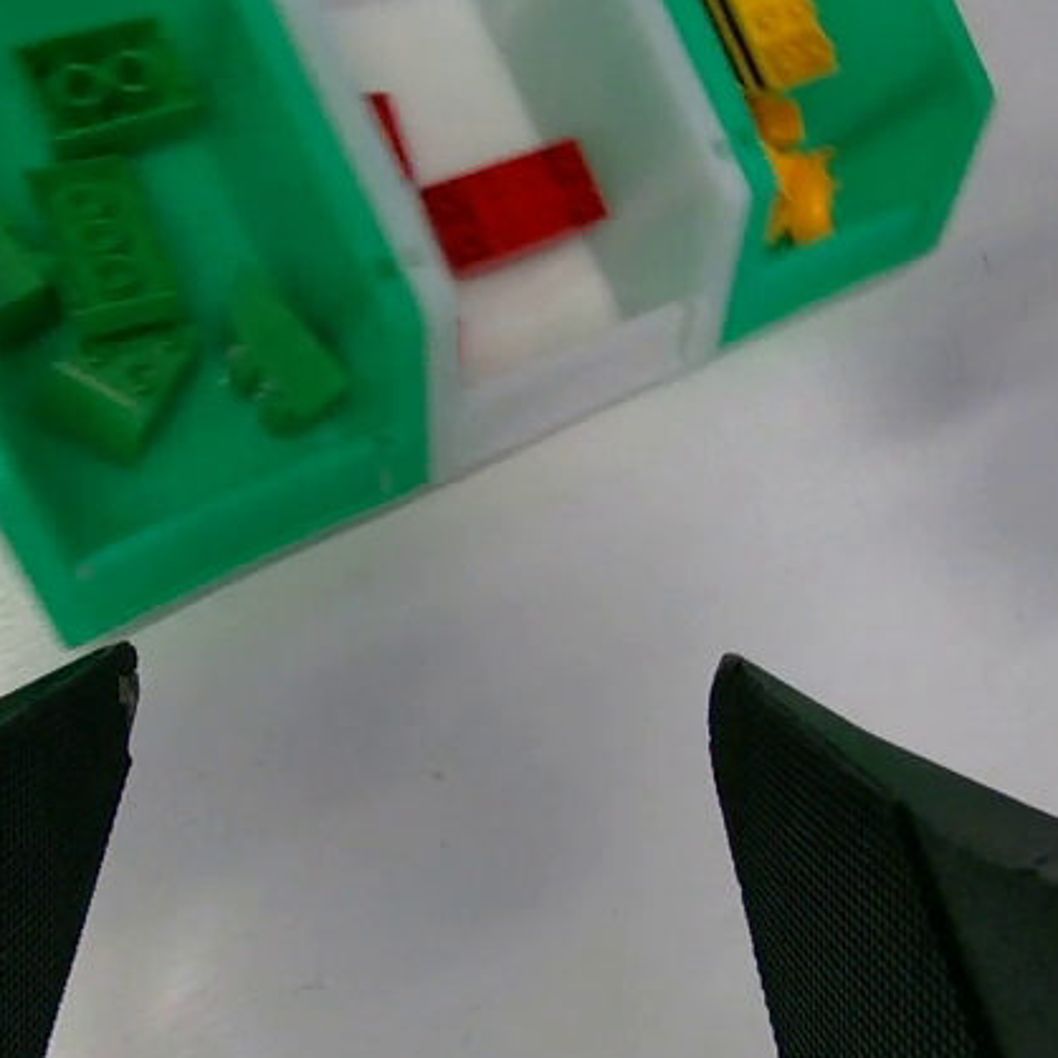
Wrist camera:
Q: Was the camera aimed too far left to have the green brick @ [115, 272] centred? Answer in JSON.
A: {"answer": "no"}
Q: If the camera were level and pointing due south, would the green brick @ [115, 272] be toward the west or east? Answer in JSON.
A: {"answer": "east"}
